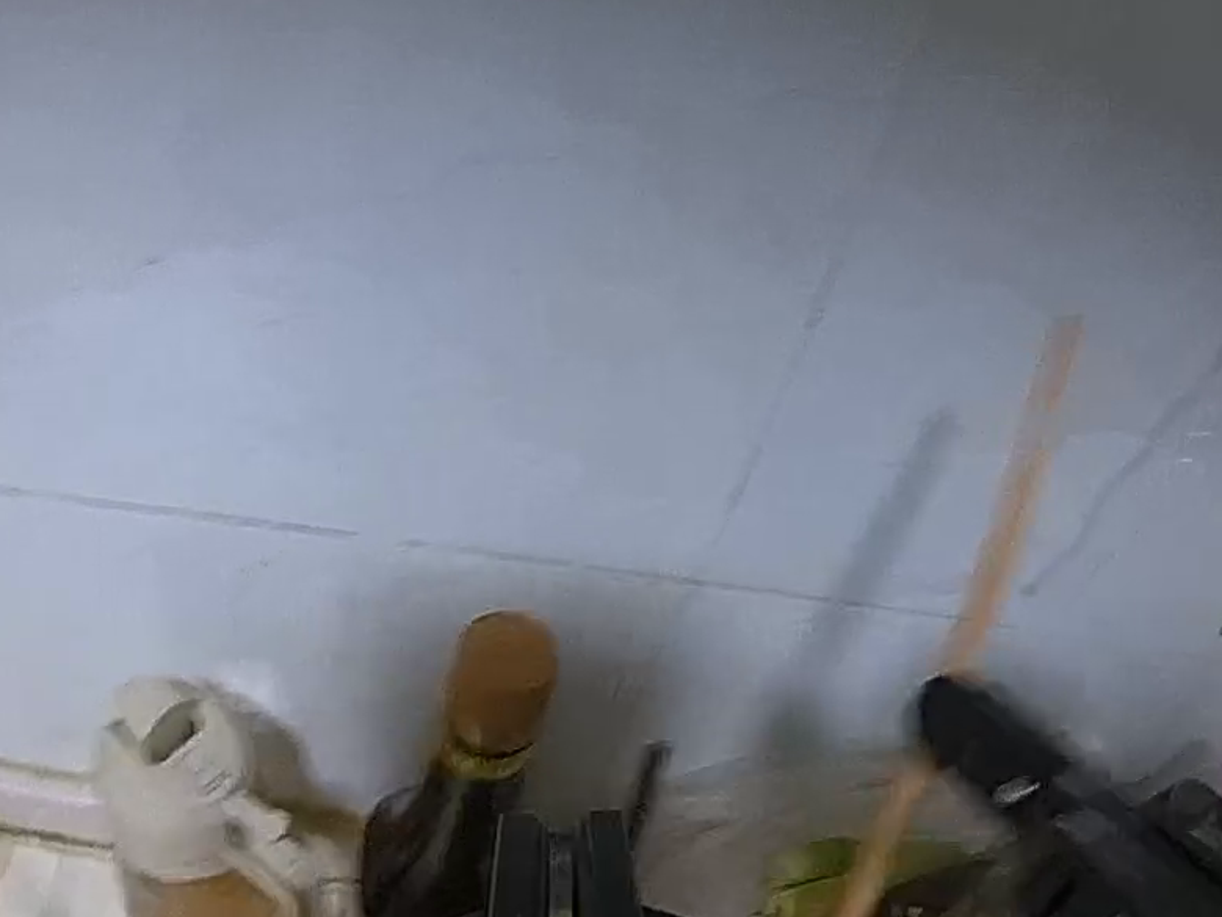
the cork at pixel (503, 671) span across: 32mm.
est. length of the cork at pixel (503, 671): 46mm.
